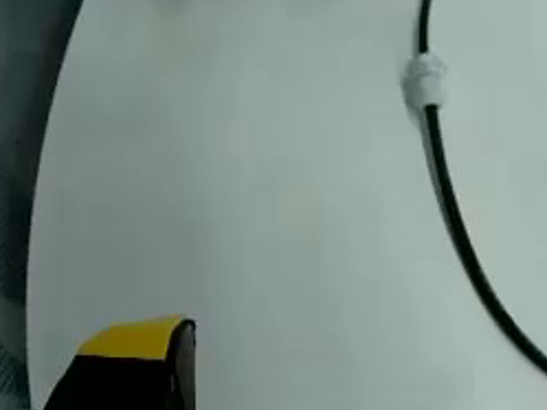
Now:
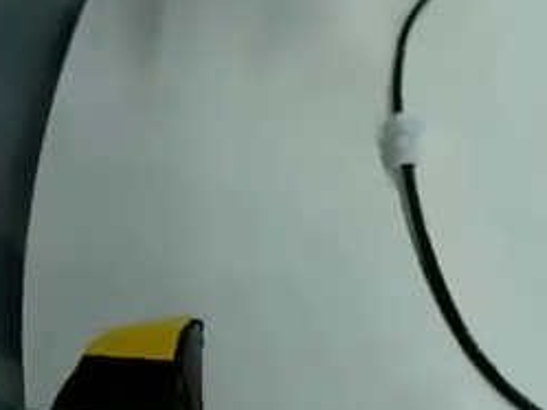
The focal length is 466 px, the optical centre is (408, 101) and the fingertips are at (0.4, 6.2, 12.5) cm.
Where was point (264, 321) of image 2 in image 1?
[280, 264]
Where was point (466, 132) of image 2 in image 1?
[491, 77]
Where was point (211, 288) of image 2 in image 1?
[227, 231]
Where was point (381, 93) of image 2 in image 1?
[406, 34]
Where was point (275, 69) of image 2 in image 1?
[303, 14]
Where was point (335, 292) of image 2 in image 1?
[353, 234]
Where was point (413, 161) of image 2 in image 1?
[437, 102]
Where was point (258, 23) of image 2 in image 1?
out of view
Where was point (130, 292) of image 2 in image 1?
[144, 236]
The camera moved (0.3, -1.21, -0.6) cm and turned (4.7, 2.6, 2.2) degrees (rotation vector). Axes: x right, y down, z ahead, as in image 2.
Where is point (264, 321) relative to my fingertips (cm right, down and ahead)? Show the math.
Same point in image 1: (280, 264)
Lens distortion: too large to triangulate
Depth by eye ≈ 20.1 cm
Right of the camera ≈ -7.0 cm
Down from the camera ≈ 10.7 cm
From the fingertips = (right, down, depth) - fingertips = (-7.0, 10.7, 20.1) - (0.4, 6.2, 12.5) = (-7.4, 4.5, 7.6) cm
Between the fingers? no
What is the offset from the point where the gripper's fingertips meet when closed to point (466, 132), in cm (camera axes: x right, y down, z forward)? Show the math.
Same point in image 1: (491, 77)
Lens distortion: small
Corrected for the turn = (491, 77) rotated by (-4.7, -2.6, -2.2) degrees = (469, 113)
Parallax in y = 113 - 132 = -19 px
Pixels from centre = 113 - 101 = 12 px
Depth = (focal length × move down - pixels from centre × move ahead) / parallax = (466 × (-1.21) - 12 × (-0.6)) / (-19) = (-563.86 - (-7.2)) / (-19) = -556.66 / (-19) = 29.3 cm
Right of the camera = (x - centre x) × depth / focal length = (466 - 408) × 29.3 / 466 = 3.6 cm
Down from the camera = (y - centre y) × depth / focal length = (132 - 101) × 29.3 / 466 = 1.9 cm
From the fingertips = (right, down, depth) - fingertips = (3.6, 1.9, 29.3) - (0.4, 6.2, 12.5) = (3.2, -4.3, 16.8) cm
Between the fingers? no
